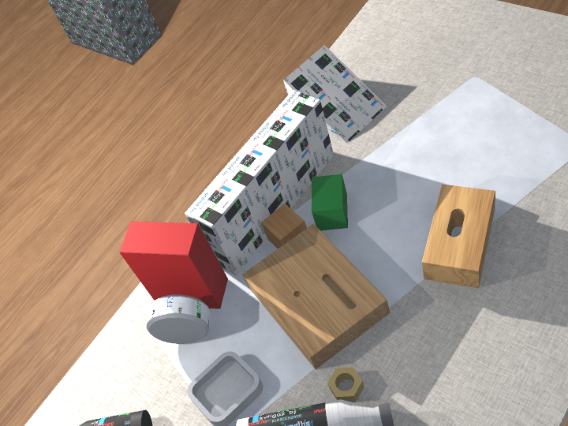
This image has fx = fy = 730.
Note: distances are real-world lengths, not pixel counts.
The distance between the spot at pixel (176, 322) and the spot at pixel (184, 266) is 3.0 in.
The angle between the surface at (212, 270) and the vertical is 0°.
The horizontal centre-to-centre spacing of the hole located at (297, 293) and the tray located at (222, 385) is 6.1 in.
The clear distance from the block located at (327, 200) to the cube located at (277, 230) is 0.6 in.
